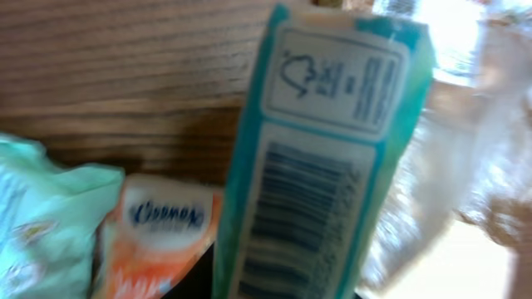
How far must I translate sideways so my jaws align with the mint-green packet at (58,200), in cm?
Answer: left: 7.2cm
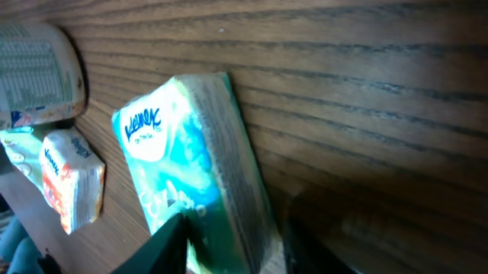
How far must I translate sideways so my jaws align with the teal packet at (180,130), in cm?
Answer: left: 1.9cm
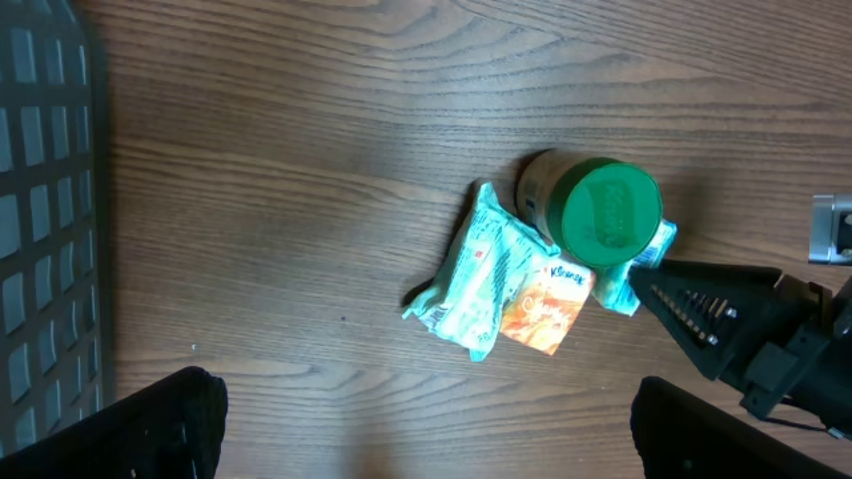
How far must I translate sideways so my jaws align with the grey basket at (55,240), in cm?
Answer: left: 19.0cm
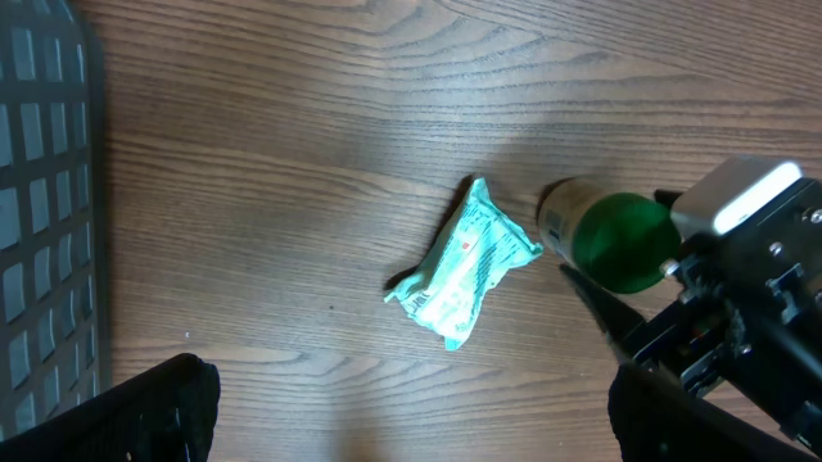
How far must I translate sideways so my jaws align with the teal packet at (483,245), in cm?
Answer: right: 5.3cm
